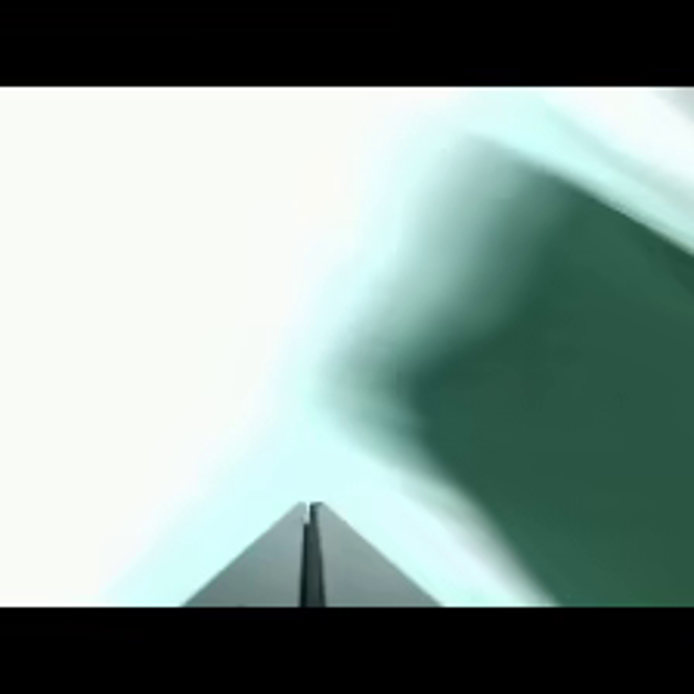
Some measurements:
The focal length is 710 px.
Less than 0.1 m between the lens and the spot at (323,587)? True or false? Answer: false
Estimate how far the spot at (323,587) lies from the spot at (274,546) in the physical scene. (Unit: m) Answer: 0.014
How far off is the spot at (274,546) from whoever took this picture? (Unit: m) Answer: 0.159
